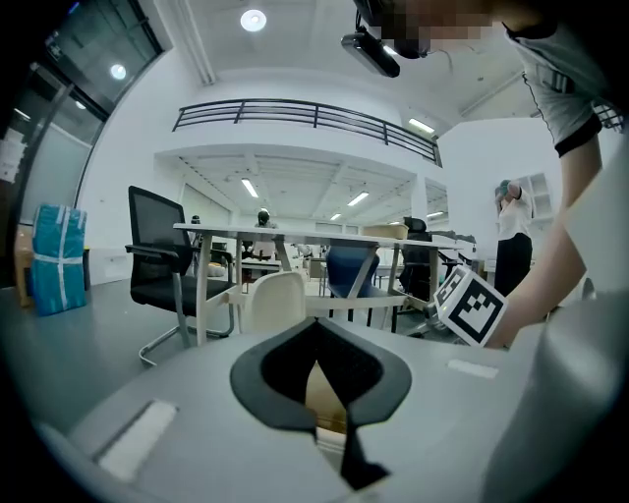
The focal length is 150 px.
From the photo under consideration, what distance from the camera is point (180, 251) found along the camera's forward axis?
0.792 m

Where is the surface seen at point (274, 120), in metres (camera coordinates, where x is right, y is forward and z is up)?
(-0.750, 2.180, 2.335)

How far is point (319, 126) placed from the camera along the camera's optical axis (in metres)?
2.303

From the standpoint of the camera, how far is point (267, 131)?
6.488 feet

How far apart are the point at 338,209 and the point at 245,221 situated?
3800 mm

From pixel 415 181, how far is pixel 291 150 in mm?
2420

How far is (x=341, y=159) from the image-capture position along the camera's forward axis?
236.9cm

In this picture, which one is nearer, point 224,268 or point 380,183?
point 380,183

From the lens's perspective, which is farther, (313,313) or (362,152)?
(362,152)

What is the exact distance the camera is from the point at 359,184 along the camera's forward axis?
358.2cm

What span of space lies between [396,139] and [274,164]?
2670 mm

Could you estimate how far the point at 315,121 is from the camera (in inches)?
88.37

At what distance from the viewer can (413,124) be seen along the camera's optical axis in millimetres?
3684

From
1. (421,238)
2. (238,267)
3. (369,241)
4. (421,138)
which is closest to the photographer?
(369,241)

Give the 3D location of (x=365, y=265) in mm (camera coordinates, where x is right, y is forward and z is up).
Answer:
(251, 730, -92)

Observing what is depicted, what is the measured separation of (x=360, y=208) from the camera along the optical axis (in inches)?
187.54

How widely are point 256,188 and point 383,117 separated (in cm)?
382.8

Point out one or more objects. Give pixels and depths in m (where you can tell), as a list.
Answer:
- office chair (162, 264)
- white chair (275, 301): 0.284 m
